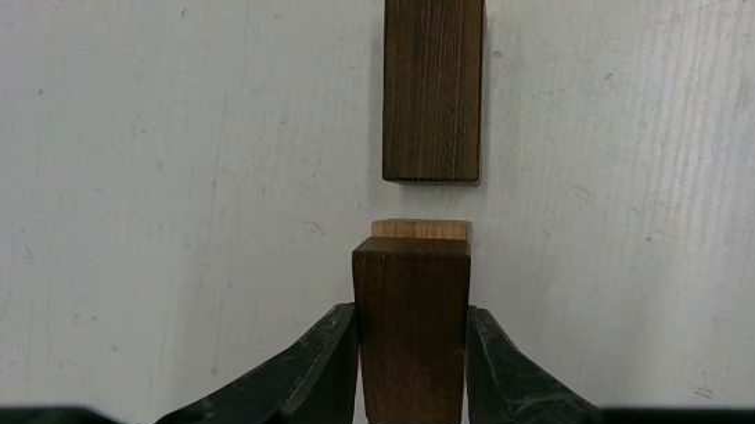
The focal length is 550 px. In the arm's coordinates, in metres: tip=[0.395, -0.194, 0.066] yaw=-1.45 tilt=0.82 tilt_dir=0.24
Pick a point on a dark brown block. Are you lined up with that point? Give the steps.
Dark brown block: pixel (412, 340)
Where the gripper would land, going straight down: (413, 321)
Error right in the picture ≈ -0.001 m
Error up in the picture ≈ -0.005 m
Picture right, in the arm's axes = (cos(yaw), sin(yaw)) = (cos(-1.45), sin(-1.45)) = (0.121, -0.993)
Picture up, in the arm's axes = (-sin(yaw), cos(yaw)) = (0.993, 0.121)
Move = error right * picture right + error up * picture up = -0.001 * (0.121, -0.993) + (-0.005) * (0.993, 0.121) = (-0.005, 0.000) m
Target = tip + move = (0.395, -0.194) + (-0.005, 0.000) = (0.390, -0.194) m
Length of the move = sqrt((-0.005)^2 + 0.000^2) = 0.005 m
Lined up (within 0.02 m)? 0.005 < 0.02, so yes
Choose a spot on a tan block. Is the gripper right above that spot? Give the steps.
Tan block: pixel (423, 229)
Where the gripper would land, going straight down: (413, 321)
Error right in the picture ≈ 0.000 m
Error up in the picture ≈ 0.025 m
Picture right, in the arm's axes = (cos(yaw), sin(yaw)) = (cos(-1.45), sin(-1.45)) = (0.121, -0.993)
Picture up, in the arm's axes = (-sin(yaw), cos(yaw)) = (0.993, 0.121)
Move = error right * picture right + error up * picture up = 0.000 * (0.121, -0.993) + 0.025 * (0.993, 0.121) = (0.025, 0.003) m
Target = tip + move = (0.395, -0.194) + (0.025, 0.003) = (0.420, -0.191) m
Length of the move = sqrt(0.025^2 + 0.003^2) = 0.025 m
Lined up (within 0.02 m)? 0.025 >= 0.02, so no
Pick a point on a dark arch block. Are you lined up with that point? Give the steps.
Dark arch block: pixel (432, 78)
Where the gripper would land, going straight down: (413, 321)
Error right in the picture ≈ 0.002 m
Error up in the picture ≈ 0.069 m
Picture right, in the arm's axes = (cos(yaw), sin(yaw)) = (cos(-1.45), sin(-1.45)) = (0.121, -0.993)
Picture up, in the arm's axes = (-sin(yaw), cos(yaw)) = (0.993, 0.121)
Move = error right * picture right + error up * picture up = 0.002 * (0.121, -0.993) + 0.069 * (0.993, 0.121) = (0.069, 0.006) m
Target = tip + move = (0.395, -0.194) + (0.069, 0.006) = (0.464, -0.188) m
Length of the move = sqrt(0.069^2 + 0.006^2) = 0.069 m
Lined up (within 0.02 m)? 0.069 >= 0.02, so no
